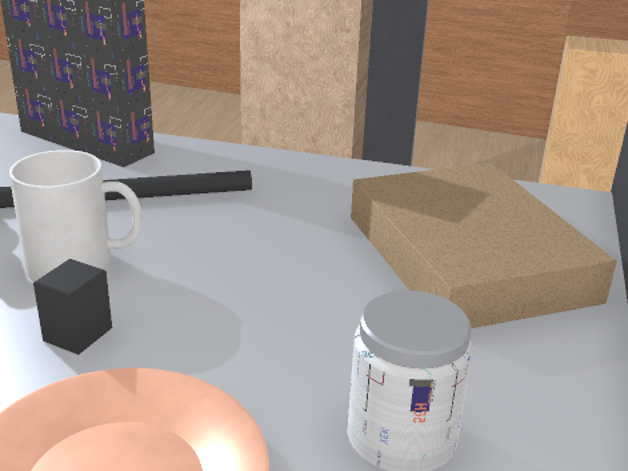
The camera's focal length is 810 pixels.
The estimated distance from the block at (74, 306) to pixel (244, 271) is 20 cm.
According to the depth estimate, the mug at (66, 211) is 76 cm from the camera.
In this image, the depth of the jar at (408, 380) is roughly 55 cm.
